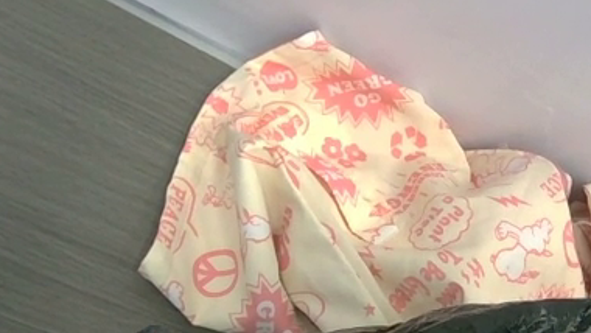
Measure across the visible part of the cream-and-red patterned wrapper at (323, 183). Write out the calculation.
True size ≈ 24.5 cm
Endpoints: (165, 208), (525, 152)
Apparent size = √((525 - 165)² + (208 - 152)²) = 364 px
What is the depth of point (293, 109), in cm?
45.1
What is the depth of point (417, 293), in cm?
38.7
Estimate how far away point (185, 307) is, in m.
0.375
